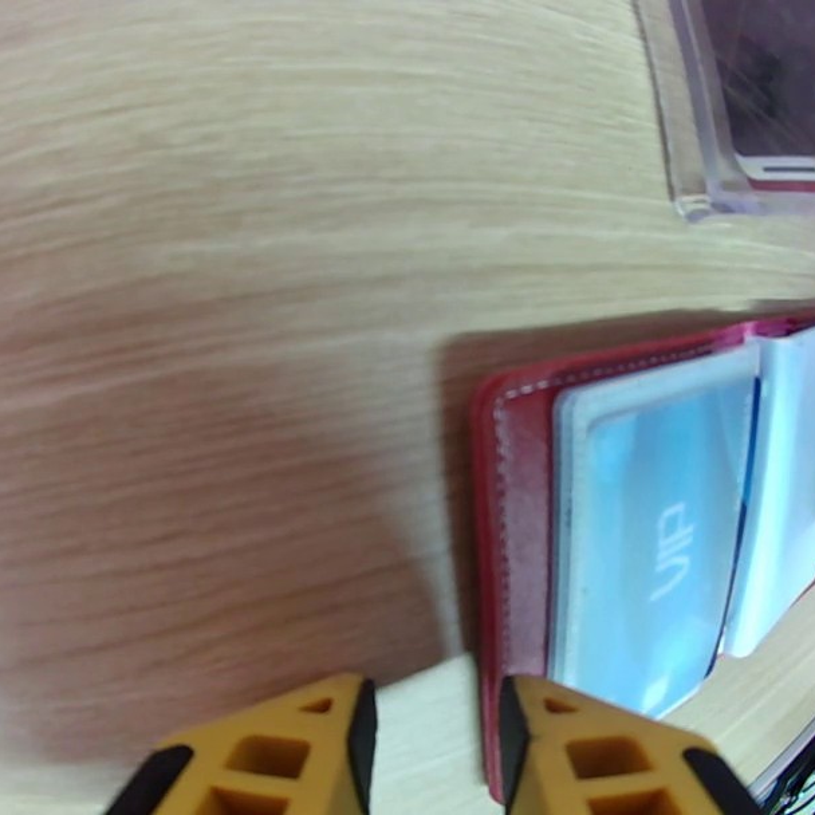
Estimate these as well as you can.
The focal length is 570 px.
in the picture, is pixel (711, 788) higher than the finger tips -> No.
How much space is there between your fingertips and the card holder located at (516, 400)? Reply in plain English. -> The card holder located at (516, 400) lies roughly 53 mm from the fingertips.
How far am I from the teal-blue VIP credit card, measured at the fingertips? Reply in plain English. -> The Euclidean distance from the gripper fingertips to the teal-blue VIP credit card is 57 mm.
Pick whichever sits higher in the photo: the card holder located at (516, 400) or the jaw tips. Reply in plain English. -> The card holder located at (516, 400) is higher in the photo.
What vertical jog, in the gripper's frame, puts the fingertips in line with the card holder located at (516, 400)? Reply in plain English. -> The TCP, moving up or down in the gripper frame to center on the card holder located at (516, 400), needs to go 49 mm up.
